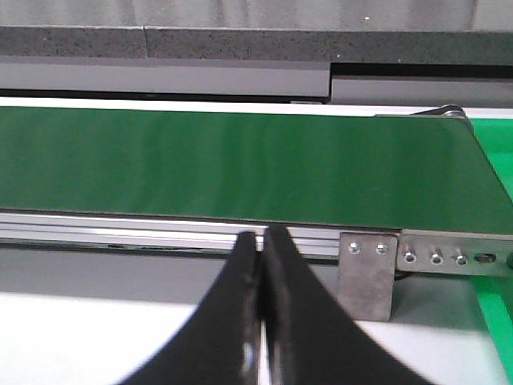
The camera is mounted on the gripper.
Which way to the metal bracket from the tool tip, left or right? Answer: Right
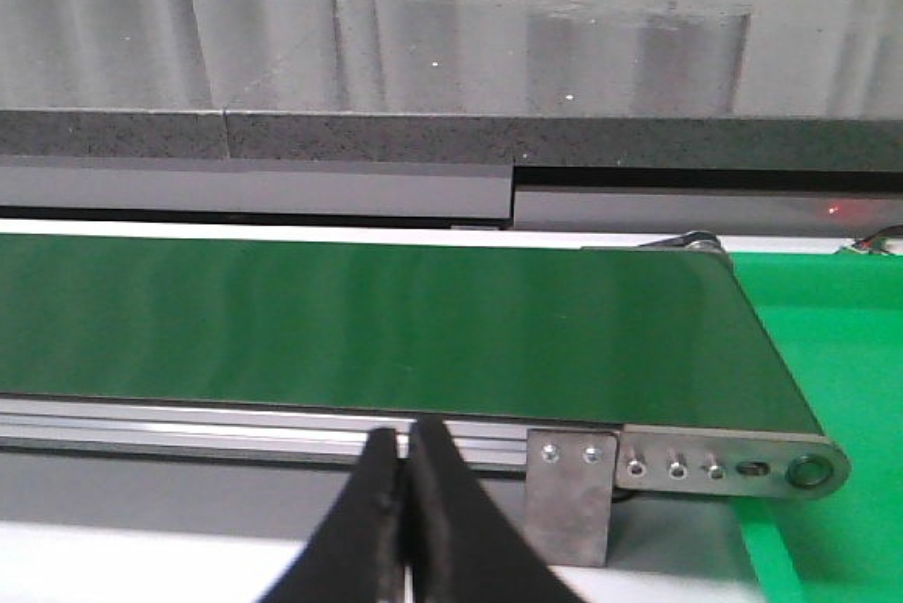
Which way to the metal bracket from the tool tip, left or right? Answer: Right
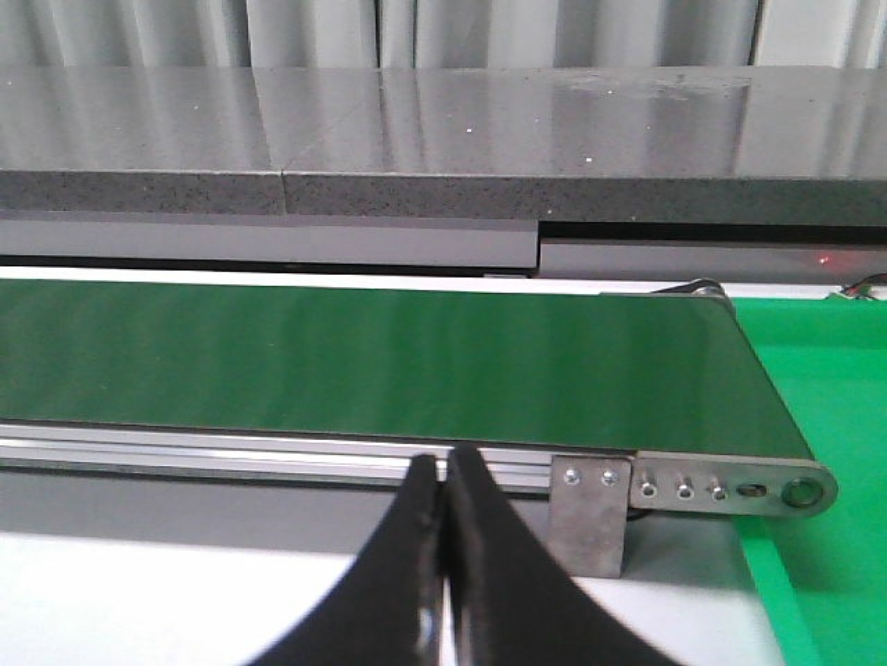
Which way to the metal bracket from the tool tip, left or right? Answer: Right
